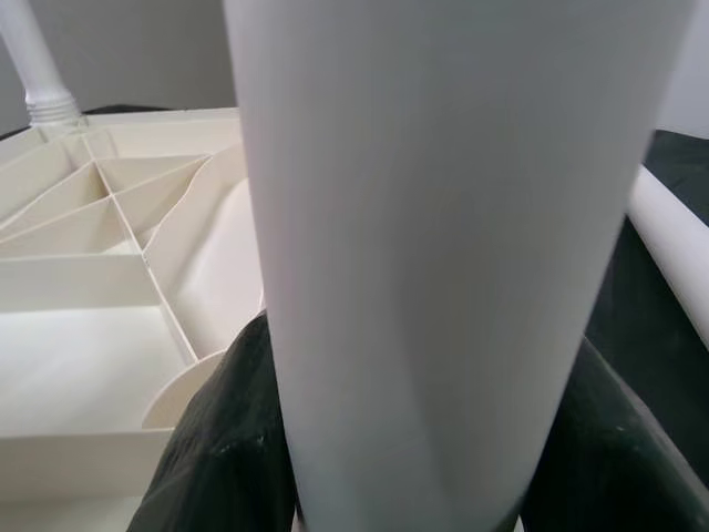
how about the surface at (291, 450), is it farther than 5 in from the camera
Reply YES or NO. NO
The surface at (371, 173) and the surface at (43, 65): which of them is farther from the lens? the surface at (43, 65)
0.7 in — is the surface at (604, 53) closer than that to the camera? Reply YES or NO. NO
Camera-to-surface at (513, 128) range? 1.7 in
